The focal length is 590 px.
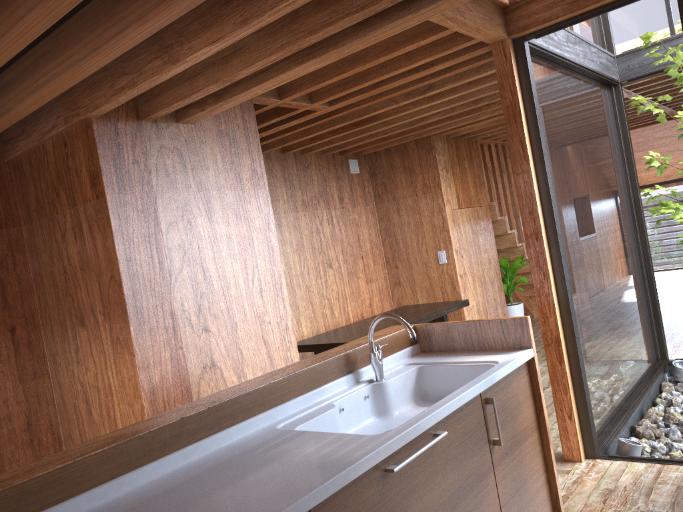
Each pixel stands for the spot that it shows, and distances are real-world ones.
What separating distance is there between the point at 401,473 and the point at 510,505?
72 cm

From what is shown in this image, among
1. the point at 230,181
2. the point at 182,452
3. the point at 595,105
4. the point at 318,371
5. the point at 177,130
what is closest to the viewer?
the point at 182,452

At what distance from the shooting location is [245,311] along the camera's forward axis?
3.09 metres

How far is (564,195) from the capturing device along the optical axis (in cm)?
354

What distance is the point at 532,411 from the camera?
243 centimetres

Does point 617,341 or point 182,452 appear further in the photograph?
point 617,341

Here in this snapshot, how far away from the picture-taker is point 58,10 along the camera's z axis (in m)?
1.58

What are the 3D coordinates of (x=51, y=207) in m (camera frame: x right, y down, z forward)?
(-1.45, -0.25, 2.86)

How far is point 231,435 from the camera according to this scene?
6.12 feet

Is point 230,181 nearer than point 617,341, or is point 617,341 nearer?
point 230,181

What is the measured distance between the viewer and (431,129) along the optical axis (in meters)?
5.60

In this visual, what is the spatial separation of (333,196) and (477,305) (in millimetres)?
1833

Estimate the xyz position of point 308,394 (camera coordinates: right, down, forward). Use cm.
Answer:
(-16, 49, 216)

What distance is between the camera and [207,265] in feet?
9.62

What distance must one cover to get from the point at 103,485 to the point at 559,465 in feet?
8.09

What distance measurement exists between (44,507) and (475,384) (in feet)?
4.37

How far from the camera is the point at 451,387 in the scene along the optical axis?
246 centimetres

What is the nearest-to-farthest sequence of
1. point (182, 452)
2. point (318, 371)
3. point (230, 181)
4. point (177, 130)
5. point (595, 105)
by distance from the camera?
1. point (182, 452)
2. point (318, 371)
3. point (177, 130)
4. point (230, 181)
5. point (595, 105)

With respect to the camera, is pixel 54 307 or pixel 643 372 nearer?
pixel 54 307

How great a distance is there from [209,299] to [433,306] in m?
2.75

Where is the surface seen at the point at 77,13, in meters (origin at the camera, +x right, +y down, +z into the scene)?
(-0.91, -0.82, 1.97)

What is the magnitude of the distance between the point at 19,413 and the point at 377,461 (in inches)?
87.8

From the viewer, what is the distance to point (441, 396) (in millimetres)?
2478
